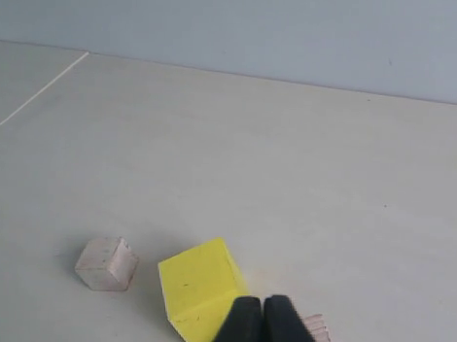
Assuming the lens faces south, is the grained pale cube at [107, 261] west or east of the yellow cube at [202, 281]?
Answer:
east
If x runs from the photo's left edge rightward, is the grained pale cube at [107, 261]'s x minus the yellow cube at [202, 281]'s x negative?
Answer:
yes
